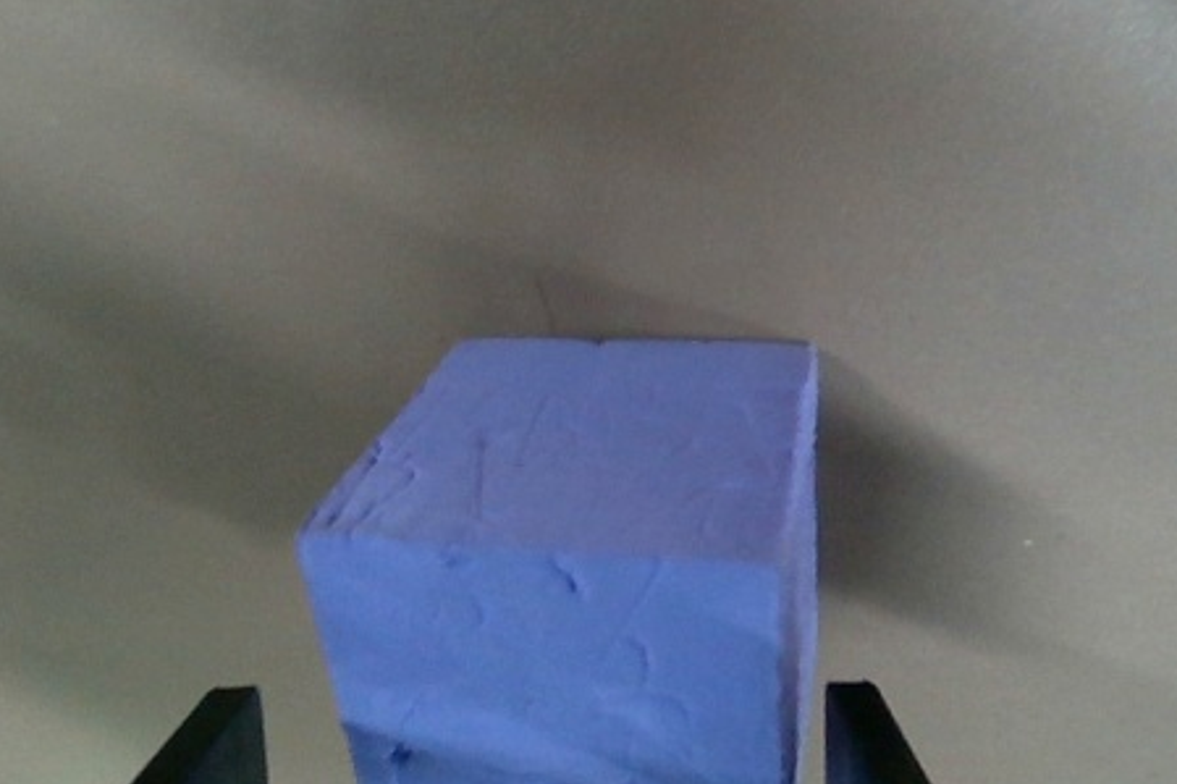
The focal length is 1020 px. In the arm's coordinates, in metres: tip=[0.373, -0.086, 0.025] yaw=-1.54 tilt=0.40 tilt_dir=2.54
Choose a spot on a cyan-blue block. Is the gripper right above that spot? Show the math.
Cyan-blue block: at (564, 565)
Going straight down, the gripper lands at: (547, 703)
Error right in the image: about 0.010 m
Error up in the image: about 0.048 m
Image right, in the arm's axes = (cos(yaw), sin(yaw)) = (cos(-1.54), sin(-1.54)) = (0.031, -1.000)
Image up, in the arm's axes = (-sin(yaw), cos(yaw)) = (1.000, 0.031)
Move = error right * image right + error up * image up = 0.010 * (0.031, -1.000) + 0.048 * (1.000, 0.031) = (0.048, -0.009) m
Target = tip + move = (0.373, -0.086) + (0.048, -0.009) = (0.421, -0.095) m
Distance to move = sqrt(0.048^2 + (-0.009)^2) = 0.049 m
Lined up (within 0.02 m)? 0.049 >= 0.02, so no
